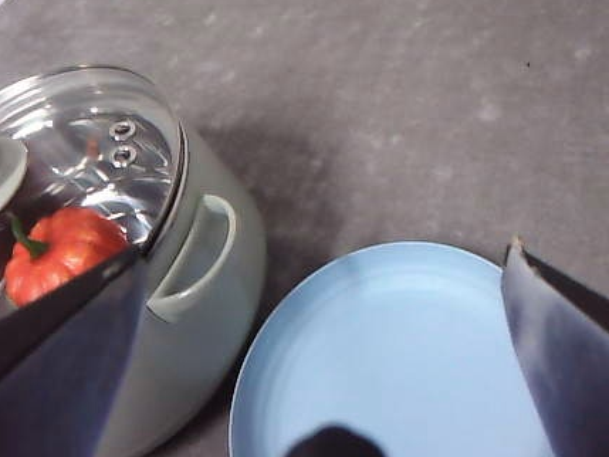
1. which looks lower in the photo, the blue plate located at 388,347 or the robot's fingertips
the blue plate located at 388,347
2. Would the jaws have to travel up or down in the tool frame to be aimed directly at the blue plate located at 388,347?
down
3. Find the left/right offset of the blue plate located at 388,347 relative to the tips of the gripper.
right: 40 mm
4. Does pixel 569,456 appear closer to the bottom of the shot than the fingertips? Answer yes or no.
yes
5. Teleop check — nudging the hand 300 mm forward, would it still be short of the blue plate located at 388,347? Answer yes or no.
no
